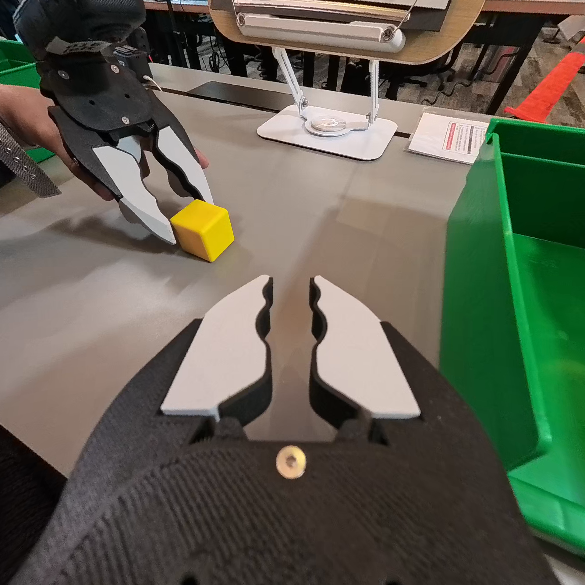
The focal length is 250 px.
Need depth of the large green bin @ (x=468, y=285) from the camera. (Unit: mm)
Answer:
Maybe 174 millimeters.
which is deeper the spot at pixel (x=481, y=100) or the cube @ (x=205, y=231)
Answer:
The farther one is the spot at pixel (x=481, y=100).
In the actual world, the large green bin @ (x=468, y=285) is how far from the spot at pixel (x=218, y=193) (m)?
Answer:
About 0.305 meters, straight-line.
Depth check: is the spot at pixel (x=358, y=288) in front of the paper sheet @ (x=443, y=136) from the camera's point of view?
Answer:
yes
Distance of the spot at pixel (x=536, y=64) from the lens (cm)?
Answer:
Roughly 328.5 centimeters.
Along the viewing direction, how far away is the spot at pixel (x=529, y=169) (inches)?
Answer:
It's 9.4 inches away.
